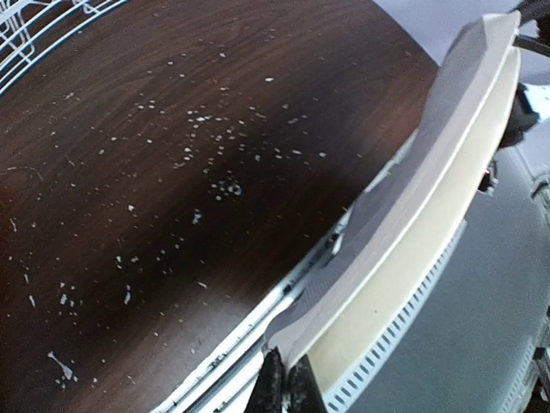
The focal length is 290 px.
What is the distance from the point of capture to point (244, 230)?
11.18 inches

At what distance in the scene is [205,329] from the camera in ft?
0.822

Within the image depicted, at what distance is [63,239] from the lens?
8.80 inches

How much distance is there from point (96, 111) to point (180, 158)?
0.116m

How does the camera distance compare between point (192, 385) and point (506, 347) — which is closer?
point (192, 385)

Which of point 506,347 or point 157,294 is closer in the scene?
point 157,294

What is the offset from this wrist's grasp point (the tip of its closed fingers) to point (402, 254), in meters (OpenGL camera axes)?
(0.046, 0.037, -0.013)

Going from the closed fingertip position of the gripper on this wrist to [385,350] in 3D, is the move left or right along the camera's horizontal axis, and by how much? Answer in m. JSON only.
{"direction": "right", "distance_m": 0.119}

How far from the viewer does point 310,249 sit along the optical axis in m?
0.301

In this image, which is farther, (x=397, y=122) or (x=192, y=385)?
(x=397, y=122)

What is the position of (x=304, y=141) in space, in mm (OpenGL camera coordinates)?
(25, 85, -328)

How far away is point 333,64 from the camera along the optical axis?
1.227 ft

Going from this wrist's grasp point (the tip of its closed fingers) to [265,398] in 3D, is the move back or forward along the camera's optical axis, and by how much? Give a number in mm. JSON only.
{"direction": "back", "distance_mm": 29}

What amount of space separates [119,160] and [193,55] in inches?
6.32

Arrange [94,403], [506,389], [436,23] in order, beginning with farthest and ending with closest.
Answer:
[436,23] > [506,389] > [94,403]

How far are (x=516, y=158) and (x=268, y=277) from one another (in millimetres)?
616

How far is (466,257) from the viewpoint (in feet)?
1.217

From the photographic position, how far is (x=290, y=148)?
0.320m

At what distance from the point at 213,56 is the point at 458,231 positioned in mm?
415

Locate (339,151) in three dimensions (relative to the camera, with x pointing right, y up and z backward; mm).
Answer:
(68, 77, -340)

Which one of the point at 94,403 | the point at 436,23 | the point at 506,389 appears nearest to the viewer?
the point at 94,403

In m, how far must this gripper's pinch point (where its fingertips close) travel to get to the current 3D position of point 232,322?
0.181

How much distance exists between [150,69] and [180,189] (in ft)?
0.517

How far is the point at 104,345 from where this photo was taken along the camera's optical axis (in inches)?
8.50

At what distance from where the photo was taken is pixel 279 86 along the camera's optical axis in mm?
336

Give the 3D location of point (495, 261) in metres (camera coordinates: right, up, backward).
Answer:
(0.360, -0.080, -0.395)

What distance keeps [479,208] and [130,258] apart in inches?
19.61
